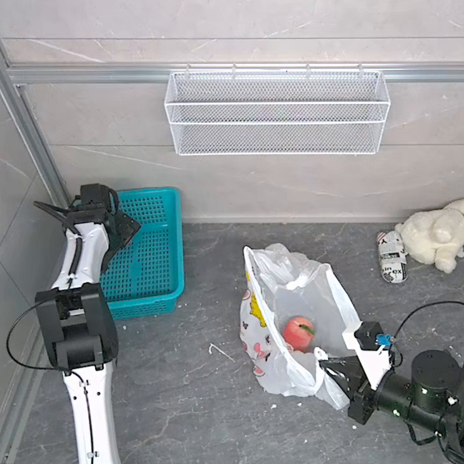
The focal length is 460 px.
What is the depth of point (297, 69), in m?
0.908
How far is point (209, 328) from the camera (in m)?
1.029
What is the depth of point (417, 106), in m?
1.008
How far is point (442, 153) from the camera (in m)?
1.105
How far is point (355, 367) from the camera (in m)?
0.636
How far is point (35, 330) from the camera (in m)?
1.091
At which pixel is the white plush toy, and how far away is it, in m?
(434, 237), 1.060 m
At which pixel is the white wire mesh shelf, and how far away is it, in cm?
(333, 101), 93.8 cm
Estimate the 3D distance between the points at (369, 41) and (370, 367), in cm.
63.6
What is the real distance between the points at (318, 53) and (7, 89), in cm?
63.8
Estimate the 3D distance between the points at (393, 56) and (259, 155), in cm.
36.2
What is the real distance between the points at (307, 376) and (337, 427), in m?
0.202
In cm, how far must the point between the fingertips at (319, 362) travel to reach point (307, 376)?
4.4
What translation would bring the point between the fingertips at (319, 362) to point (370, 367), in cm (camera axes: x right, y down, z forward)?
6.0, -1.3, -9.0
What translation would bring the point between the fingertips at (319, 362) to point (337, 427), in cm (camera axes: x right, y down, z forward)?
5.4, 16.3, 16.2
